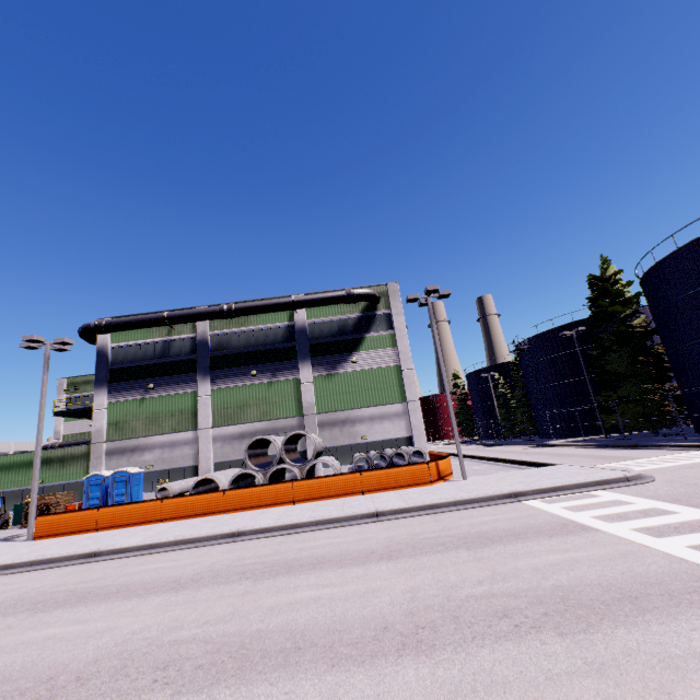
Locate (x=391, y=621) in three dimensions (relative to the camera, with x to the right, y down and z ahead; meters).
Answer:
(0.64, 4.23, 5.45)

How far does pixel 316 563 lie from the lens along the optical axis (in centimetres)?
864

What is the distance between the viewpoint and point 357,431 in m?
26.6

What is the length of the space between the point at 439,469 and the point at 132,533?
47.0 feet

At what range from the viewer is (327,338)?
2850 cm

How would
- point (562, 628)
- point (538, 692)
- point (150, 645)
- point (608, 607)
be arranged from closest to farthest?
point (538, 692) → point (562, 628) → point (608, 607) → point (150, 645)

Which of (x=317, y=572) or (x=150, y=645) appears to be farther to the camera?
(x=317, y=572)

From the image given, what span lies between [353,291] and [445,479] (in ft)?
51.1

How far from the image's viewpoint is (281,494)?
16.8 metres

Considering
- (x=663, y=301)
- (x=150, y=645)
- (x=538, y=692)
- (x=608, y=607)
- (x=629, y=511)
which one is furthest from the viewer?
(x=663, y=301)

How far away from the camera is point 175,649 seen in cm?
551

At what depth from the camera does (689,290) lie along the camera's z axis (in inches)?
907

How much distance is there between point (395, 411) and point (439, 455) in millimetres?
5537

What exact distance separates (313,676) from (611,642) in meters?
3.70

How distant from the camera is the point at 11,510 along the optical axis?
1001 inches

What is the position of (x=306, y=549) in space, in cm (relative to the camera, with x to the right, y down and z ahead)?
(-123, 569, 997)

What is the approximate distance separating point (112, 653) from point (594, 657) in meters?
6.98

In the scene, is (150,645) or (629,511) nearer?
(150,645)

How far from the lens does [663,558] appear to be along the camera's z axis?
6367mm

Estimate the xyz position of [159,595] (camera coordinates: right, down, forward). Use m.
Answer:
(-4.33, 5.57, 7.93)

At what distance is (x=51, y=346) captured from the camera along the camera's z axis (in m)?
19.3

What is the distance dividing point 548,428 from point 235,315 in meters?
36.8

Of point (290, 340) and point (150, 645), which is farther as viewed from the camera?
point (290, 340)
